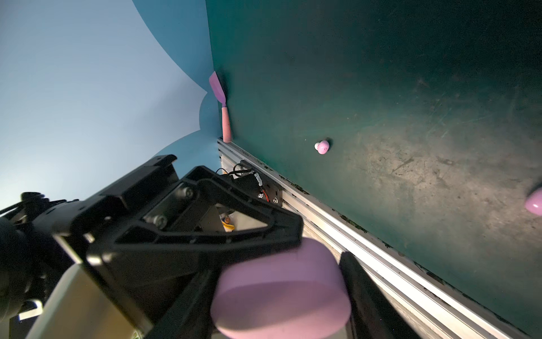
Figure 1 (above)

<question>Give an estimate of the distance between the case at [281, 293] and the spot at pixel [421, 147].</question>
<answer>The distance is about 0.206 metres.</answer>
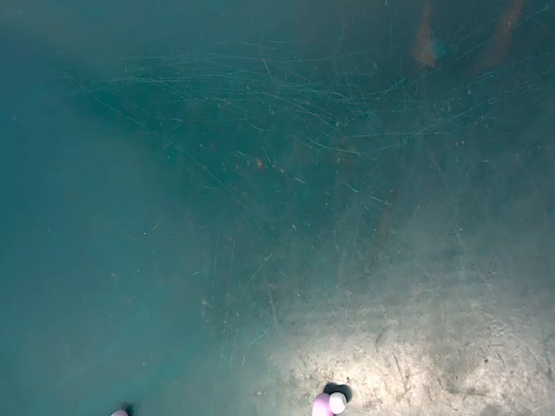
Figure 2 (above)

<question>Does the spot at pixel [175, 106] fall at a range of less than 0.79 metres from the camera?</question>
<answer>Yes</answer>
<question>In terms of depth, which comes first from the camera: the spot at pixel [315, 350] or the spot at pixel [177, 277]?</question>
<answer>It's the spot at pixel [315, 350].</answer>
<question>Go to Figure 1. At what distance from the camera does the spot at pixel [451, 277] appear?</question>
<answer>Roughly 0.203 metres.</answer>
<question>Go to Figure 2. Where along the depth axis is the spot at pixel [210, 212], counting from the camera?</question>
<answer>Roughly 0.324 metres from the viewpoint.</answer>
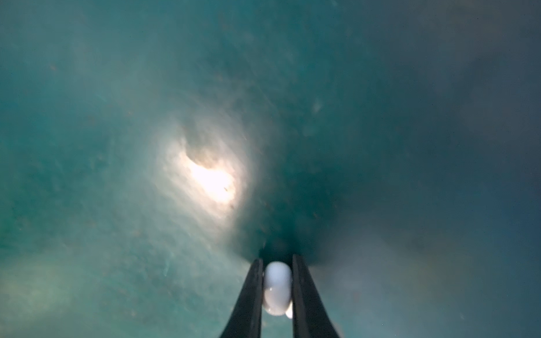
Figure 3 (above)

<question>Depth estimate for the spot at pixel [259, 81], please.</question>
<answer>Roughly 0.076 metres.</answer>
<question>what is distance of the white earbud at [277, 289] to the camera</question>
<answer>Maybe 0.087 metres.</answer>
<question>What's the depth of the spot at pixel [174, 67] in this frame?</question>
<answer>That's 0.077 metres.</answer>
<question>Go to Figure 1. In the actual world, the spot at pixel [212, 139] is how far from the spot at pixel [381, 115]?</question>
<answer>Approximately 0.632 metres.</answer>
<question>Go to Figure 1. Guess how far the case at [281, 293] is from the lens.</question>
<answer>The depth is 0.070 metres.</answer>
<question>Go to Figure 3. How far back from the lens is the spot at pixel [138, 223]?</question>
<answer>Maybe 0.101 metres.</answer>
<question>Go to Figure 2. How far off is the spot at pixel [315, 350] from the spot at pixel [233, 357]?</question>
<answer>That's roughly 0.073 metres.</answer>
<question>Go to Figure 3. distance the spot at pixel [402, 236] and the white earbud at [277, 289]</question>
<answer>I get 0.061 metres.</answer>
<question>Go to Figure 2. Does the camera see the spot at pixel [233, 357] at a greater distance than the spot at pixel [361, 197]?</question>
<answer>Yes</answer>
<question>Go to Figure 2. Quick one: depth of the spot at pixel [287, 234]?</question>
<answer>The depth is 0.289 metres.</answer>
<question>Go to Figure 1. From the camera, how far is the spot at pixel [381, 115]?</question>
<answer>The spot at pixel [381, 115] sits about 0.225 metres away.</answer>
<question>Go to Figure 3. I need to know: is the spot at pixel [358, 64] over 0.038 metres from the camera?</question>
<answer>Yes</answer>
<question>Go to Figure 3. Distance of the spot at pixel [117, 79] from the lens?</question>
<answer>That's 0.080 metres.</answer>
